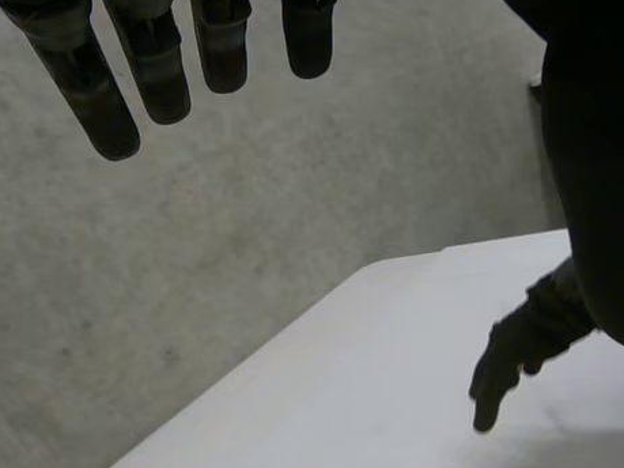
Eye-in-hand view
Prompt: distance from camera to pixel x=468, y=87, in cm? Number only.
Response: 140.1

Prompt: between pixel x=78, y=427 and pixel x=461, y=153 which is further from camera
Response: pixel x=461, y=153

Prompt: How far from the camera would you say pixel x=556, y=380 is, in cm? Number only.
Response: 43.9

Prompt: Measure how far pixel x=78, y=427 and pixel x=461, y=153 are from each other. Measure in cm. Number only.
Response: 105.5

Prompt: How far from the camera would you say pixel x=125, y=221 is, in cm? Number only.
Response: 72.1

